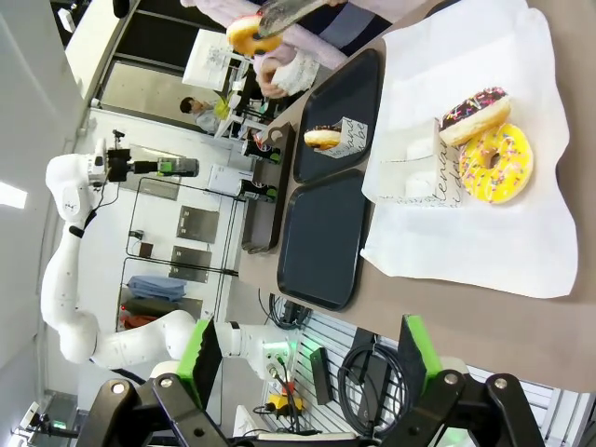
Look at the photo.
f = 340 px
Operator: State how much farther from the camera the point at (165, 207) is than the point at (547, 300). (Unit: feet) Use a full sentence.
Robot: The depth gap between the point at (547, 300) and the farther point at (165, 207) is 12 feet.
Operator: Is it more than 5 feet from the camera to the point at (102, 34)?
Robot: Yep.
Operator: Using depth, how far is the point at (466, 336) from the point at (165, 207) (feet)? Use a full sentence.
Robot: The point at (165, 207) lies at a distance from the point at (466, 336) of about 14 feet.
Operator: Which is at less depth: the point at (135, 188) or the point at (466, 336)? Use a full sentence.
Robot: Between the point at (135, 188) and the point at (466, 336), the one that comes first in depth is the point at (466, 336).
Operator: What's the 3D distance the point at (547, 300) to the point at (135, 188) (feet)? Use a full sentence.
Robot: The distance of the point at (547, 300) from the point at (135, 188) is about 14 feet.
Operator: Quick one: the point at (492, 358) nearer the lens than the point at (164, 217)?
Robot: Yep.
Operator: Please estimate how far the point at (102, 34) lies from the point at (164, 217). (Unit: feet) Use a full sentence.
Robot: The actual distance between the point at (102, 34) and the point at (164, 217) is close to 8 feet.
